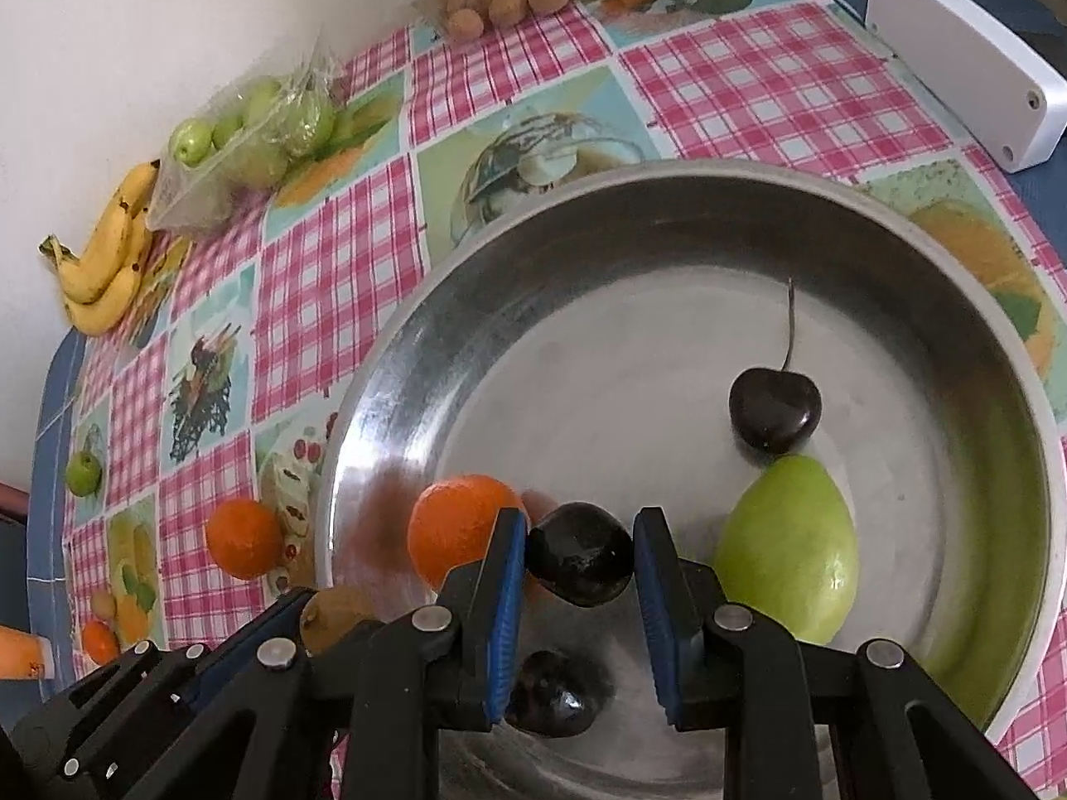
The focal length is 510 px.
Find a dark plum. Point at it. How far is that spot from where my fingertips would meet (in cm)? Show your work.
Where the fingertips would meet: pixel (577, 532), depth ~ 12.9 cm
Dark plum: pixel (580, 566), depth ~ 11.2 cm
Forward = object depth - fingertip depth = 11.2 - 12.9 = -1.7 cm
Right of the fingertips ~ 0.0 cm
Down from the fingertips ~ 0.3 cm
Total distance = sqrt(forward**2 + right**2 + down**2) = sqrt((-1.7)**2 + 0.0**2 + 0.3**2) = 1.7 cm
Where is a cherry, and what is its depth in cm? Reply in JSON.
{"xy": [774, 408], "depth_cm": 13.4}
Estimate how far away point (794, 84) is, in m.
0.187
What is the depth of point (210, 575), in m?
0.218
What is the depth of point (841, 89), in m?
0.179
